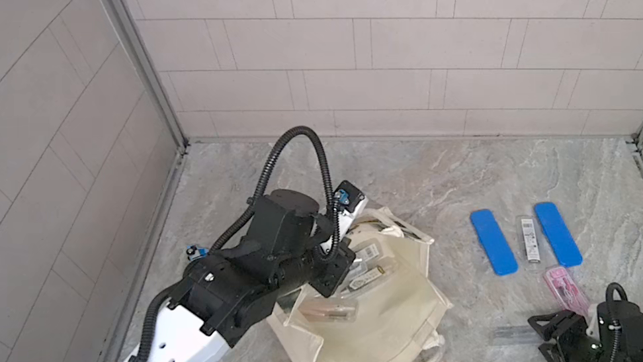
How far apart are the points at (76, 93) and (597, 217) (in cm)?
105.7
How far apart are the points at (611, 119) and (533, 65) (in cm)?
27.2
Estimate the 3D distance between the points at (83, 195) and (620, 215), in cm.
107.4
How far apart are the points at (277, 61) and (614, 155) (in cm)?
82.7
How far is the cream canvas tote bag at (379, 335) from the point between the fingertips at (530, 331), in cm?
26.5
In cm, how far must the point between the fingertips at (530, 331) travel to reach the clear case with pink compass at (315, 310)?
38.4
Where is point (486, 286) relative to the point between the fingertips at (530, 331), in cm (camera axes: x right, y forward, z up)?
-5.7, 10.6, 5.6
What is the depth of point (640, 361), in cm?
64.8
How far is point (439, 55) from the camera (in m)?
1.07
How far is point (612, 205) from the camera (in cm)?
108.4
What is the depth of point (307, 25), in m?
1.01
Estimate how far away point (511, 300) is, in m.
0.94
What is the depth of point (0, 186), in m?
0.70
